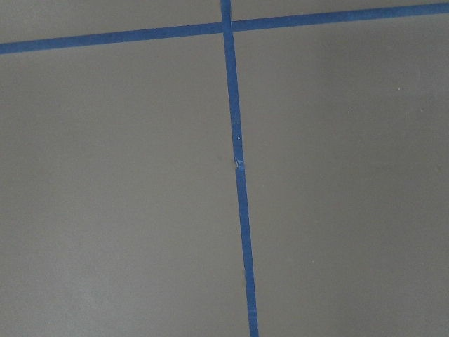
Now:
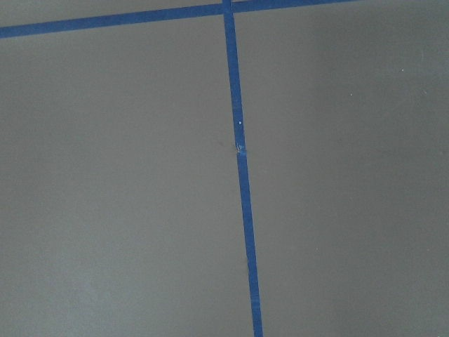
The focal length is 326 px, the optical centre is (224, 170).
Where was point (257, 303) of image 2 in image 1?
[253, 314]
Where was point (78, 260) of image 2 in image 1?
[78, 270]
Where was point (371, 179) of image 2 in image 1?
[366, 194]
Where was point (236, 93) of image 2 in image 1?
[234, 109]
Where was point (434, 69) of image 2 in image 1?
[430, 87]
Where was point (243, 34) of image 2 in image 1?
[243, 51]
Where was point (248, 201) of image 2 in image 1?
[246, 215]
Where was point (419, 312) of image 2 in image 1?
[412, 325]
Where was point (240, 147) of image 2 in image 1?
[239, 162]
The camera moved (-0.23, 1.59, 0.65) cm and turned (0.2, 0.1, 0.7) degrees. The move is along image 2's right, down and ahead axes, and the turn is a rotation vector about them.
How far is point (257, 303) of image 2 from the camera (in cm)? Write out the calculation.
In image 1: (253, 314)
Lens distortion: small
With the camera's turn undone = (253, 314) rotated by (-0.2, -0.1, -0.7) degrees = (254, 315)
Shift in y = 315 - 303 = 12 px
Pixels from centre = 315 - 170 = 145 px
Depth = (focal length * move down - pixels from centre * move ahead) / shift = (326 * 1.59 - 145 * 0.65) / 12 = (518.34 - 94.25) / 12 = 424.09 / 12 = 35.3 cm
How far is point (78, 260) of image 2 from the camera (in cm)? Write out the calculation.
In image 1: (78, 270)
Lens distortion: small
With the camera's turn undone = (78, 270) rotated by (-0.2, -0.1, -0.7) degrees = (78, 273)
Shift in y = 273 - 260 = 13 px
Pixels from centre = 273 - 170 = 103 px
Depth = (focal length * move down - pixels from centre * move ahead) / shift = (326 * 1.59 - 103 * 0.65) / 13 = (518.34 - 66.95) / 13 = 451.39 / 13 = 34.7 cm
